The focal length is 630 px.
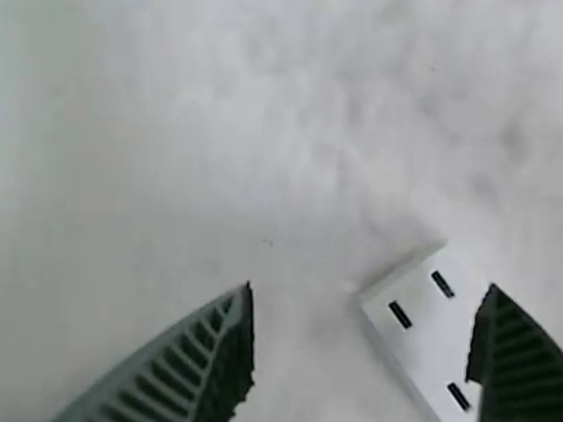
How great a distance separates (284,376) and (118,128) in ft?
0.289

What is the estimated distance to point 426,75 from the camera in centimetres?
17.5

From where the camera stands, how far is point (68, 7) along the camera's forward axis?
0.203 meters

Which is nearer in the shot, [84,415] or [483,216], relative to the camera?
[84,415]

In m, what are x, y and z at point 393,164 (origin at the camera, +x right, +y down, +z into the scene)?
(0.031, -0.013, 0.173)

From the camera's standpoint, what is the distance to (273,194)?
17.9 centimetres

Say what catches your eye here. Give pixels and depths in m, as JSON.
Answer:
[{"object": "white socket", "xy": [424, 337], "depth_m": 0.162}]

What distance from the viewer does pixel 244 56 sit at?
18.7 centimetres

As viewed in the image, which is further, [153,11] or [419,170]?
[153,11]

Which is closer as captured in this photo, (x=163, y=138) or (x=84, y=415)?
(x=84, y=415)

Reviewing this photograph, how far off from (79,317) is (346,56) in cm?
10.8

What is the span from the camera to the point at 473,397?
157mm

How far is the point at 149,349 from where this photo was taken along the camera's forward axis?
107 millimetres

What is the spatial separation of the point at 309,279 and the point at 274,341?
19 millimetres

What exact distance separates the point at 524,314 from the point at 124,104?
13.1 centimetres

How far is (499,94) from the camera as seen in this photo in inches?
6.67

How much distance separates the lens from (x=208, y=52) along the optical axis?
190mm

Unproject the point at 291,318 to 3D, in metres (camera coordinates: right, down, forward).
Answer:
(0.003, 0.029, 0.172)
